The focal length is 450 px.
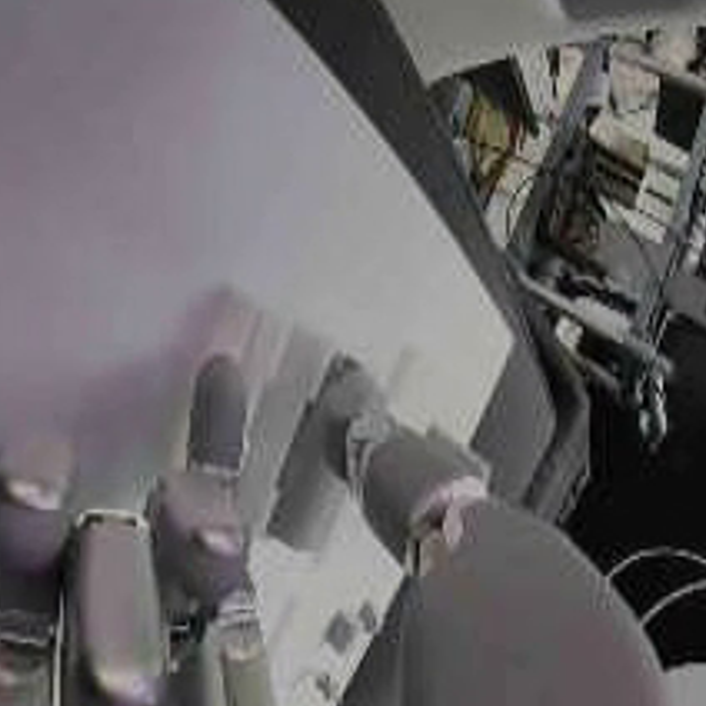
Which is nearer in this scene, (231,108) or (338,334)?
(231,108)

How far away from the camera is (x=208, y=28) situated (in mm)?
105

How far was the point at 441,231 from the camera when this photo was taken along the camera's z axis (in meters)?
0.22

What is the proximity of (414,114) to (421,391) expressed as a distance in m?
0.12

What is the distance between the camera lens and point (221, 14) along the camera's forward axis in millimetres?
106

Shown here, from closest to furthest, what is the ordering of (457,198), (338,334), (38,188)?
(38,188) < (338,334) < (457,198)

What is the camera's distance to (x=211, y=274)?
129 mm

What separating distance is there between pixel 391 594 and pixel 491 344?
18.8cm

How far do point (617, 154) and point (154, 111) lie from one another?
1.34 meters

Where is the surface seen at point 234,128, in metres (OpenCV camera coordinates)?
(-0.031, -0.052, 0.121)

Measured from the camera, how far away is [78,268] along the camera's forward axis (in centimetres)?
9.7

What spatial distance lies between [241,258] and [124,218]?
0.04 meters

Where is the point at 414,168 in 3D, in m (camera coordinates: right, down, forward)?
(0.027, -0.063, 0.190)

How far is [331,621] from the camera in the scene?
0.923ft

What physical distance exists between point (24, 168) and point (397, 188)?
0.14 m

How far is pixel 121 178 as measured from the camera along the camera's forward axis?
10.0 centimetres

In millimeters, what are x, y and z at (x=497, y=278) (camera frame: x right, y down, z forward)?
(97, -43, 299)

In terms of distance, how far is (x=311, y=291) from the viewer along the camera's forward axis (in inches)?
6.48

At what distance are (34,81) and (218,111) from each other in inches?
1.90

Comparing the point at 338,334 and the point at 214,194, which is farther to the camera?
the point at 338,334

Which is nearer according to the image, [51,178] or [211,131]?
[51,178]

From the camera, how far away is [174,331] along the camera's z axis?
0.412 feet

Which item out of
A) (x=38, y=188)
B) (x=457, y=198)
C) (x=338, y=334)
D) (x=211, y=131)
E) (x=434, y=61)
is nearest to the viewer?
(x=38, y=188)
